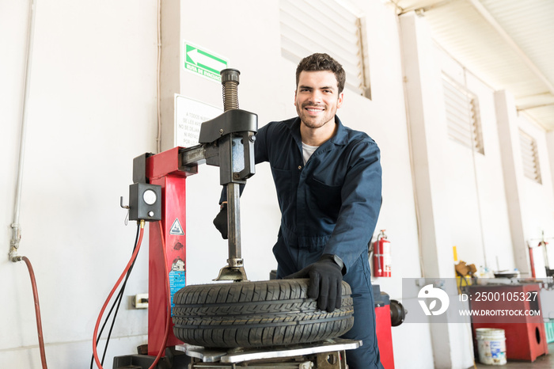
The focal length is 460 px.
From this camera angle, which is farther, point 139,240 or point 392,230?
point 392,230

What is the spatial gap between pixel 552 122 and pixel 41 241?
949cm

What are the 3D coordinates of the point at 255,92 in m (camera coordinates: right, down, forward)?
(-0.13, -0.53, 2.67)

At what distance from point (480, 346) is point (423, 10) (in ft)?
11.1

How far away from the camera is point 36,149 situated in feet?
5.83

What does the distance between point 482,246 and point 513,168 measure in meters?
1.70

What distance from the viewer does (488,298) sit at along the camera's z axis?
15.4 feet

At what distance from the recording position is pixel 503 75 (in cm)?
661

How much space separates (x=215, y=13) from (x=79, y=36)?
793mm

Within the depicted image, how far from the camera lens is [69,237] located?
1.83 metres

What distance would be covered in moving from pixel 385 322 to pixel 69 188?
177 cm

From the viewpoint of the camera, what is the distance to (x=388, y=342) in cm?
258

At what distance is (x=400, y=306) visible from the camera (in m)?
2.78

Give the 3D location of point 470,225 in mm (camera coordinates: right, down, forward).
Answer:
(2326, 490, 5547)

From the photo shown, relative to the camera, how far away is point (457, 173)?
546 cm

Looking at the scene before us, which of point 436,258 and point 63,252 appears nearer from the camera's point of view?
point 63,252

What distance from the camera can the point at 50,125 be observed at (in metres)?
1.83

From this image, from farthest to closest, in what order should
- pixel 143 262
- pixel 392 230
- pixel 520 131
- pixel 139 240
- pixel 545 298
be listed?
1. pixel 520 131
2. pixel 545 298
3. pixel 392 230
4. pixel 143 262
5. pixel 139 240

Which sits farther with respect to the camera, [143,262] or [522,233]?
[522,233]

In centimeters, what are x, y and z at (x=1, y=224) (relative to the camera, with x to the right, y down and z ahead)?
(-98, 14, 165)

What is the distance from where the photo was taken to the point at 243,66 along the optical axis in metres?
2.62

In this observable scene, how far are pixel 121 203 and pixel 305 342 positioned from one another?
81cm

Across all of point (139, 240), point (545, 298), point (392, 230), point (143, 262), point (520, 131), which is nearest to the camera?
point (139, 240)
